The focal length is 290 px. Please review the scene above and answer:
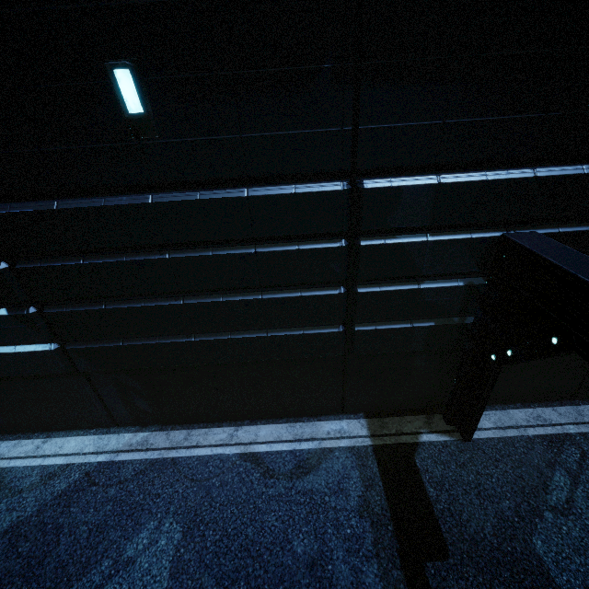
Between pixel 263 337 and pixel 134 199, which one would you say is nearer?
pixel 134 199

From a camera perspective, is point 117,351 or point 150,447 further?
point 150,447

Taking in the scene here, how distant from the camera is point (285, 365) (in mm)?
6836

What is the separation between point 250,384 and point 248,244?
364 cm

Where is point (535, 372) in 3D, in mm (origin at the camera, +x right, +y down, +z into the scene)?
(5867, 1896, 7180)

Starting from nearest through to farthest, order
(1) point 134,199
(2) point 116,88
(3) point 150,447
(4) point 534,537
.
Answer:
1. (2) point 116,88
2. (1) point 134,199
3. (4) point 534,537
4. (3) point 150,447

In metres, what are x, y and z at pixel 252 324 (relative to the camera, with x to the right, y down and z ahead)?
(-0.84, 0.60, 5.91)

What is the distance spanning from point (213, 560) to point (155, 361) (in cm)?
388

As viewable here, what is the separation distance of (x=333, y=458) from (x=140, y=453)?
186 inches

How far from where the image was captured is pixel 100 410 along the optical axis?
748 centimetres

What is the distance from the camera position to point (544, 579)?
4.95m

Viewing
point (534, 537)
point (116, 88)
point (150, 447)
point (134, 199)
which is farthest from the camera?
point (150, 447)

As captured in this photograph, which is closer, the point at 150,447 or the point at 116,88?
the point at 116,88

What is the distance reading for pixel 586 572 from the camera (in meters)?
4.98

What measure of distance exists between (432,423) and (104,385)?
810cm

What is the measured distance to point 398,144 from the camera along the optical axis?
4.47 meters

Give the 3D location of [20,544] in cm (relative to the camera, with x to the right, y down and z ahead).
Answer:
(-540, 493, 581)

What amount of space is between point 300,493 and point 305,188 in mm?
6141

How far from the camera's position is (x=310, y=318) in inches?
232

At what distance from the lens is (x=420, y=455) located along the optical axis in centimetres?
682

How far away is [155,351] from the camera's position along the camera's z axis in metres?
6.21

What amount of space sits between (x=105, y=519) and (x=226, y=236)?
251 inches

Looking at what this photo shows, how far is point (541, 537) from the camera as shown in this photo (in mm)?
5414
